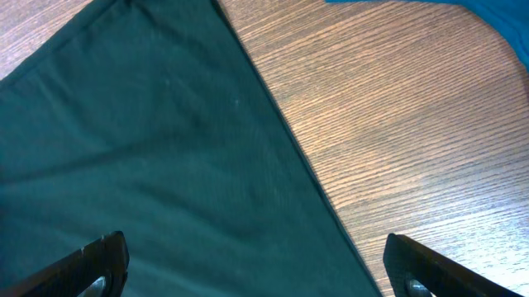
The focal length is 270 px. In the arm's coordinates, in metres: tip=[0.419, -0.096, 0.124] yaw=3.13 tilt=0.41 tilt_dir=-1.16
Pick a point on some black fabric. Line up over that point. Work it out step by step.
Black fabric: pixel (150, 149)
Spot straight below the gripper: (290, 179)
Gap right in the image: about -0.132 m
Gap up in the image: about 0.022 m
Image right, in the arm's axes = (cos(yaw), sin(yaw)) = (cos(3.13), sin(3.13)) = (-1.000, 0.012)
Image up, in the arm's axes = (-sin(yaw), cos(yaw)) = (-0.012, -1.000)
Move = gap right * image right + gap up * image up = -0.132 * (-1.000, 0.012) + 0.022 * (-0.012, -1.000) = (0.132, -0.024) m
Target = tip + move = (0.419, -0.096) + (0.132, -0.024) = (0.551, -0.120) m
Distance to move = sqrt(0.132^2 + (-0.024)^2) = 0.134 m
Lined up before moving (within 0.02 m)? 0.134 >= 0.02, so no
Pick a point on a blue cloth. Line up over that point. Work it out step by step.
Blue cloth: pixel (506, 13)
Spot straight below the gripper: (290, 179)
Gap right in the image: about 0.146 m
Gap up in the image: about 0.121 m
Image right, in the arm's axes = (cos(yaw), sin(yaw)) = (cos(3.13), sin(3.13)) = (-1.000, 0.012)
Image up, in the arm's axes = (-sin(yaw), cos(yaw)) = (-0.012, -1.000)
Move = gap right * image right + gap up * image up = 0.146 * (-1.000, 0.012) + 0.121 * (-0.012, -1.000) = (-0.147, -0.119) m
Target = tip + move = (0.419, -0.096) + (-0.147, -0.119) = (0.272, -0.215) m
Distance to move = sqrt((-0.147)^2 + (-0.119)^2) = 0.189 m
Lined up before moving (within 0.02 m)? 0.189 >= 0.02, so no
